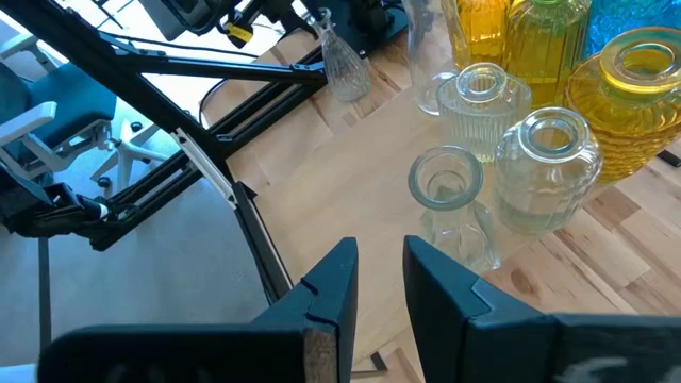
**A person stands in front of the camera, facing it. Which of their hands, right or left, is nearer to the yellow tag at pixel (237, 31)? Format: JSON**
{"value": "right"}

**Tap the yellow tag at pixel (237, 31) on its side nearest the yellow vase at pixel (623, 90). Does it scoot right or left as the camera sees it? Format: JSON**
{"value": "left"}

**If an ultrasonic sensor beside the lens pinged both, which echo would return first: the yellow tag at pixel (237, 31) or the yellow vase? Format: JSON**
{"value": "the yellow vase"}

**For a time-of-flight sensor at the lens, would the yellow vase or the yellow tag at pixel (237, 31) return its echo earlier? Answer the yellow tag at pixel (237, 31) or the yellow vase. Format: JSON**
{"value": "the yellow vase"}

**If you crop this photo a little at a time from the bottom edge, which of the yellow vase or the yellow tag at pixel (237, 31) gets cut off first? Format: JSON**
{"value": "the yellow vase"}

